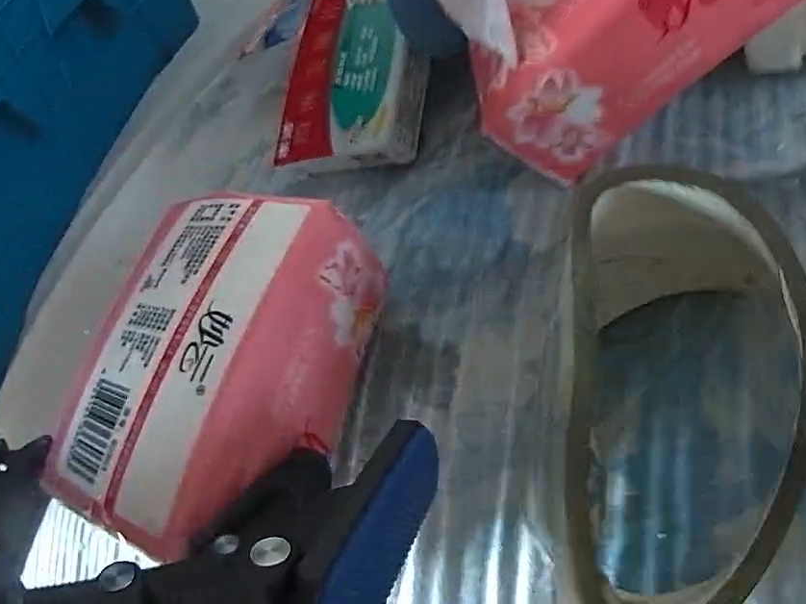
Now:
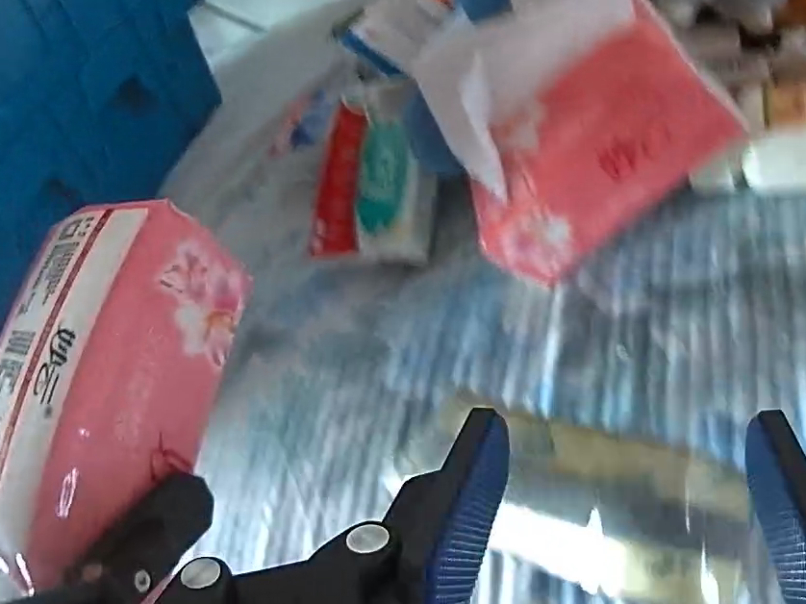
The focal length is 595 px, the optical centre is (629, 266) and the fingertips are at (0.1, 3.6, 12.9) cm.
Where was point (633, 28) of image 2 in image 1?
out of view
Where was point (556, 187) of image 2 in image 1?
[583, 43]
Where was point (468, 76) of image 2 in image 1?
out of view
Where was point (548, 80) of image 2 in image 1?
out of view
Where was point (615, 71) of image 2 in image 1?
out of view
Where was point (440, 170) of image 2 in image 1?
[432, 50]
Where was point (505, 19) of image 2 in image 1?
out of view
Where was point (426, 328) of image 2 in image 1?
[414, 242]
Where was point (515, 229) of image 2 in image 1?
[527, 103]
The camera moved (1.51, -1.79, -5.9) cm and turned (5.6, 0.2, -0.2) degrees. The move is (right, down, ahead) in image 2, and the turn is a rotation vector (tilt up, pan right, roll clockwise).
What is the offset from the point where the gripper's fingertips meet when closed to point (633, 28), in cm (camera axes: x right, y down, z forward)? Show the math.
In image 1: out of view, so can't triangulate
Depth ≈ 22.7 cm
Right of the camera ≈ 0.2 cm
Down from the camera ≈ -9.6 cm
Offset = (right, down, depth) - fingertips = (0.2, -9.6, 22.7) - (0.1, 3.6, 12.9) = (0.1, -13.2, 9.8) cm
Between the fingers? no
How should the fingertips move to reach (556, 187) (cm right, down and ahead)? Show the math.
In image 1: (583, 43)
Lens distortion: too large to triangulate
Depth ≈ 22.8 cm
Right of the camera = (x - centre x) × depth / focal length = (556 - 629) × 22.8 / 595 = -2.8 cm
Down from the camera = (y - centre y) × depth / focal length = (187 - 266) × 22.8 / 595 = -3.0 cm
Offset = (right, down, depth) - fingertips = (-2.8, -3.0, 22.8) - (0.1, 3.6, 12.9) = (-2.9, -6.6, 9.9) cm
Between the fingers? no
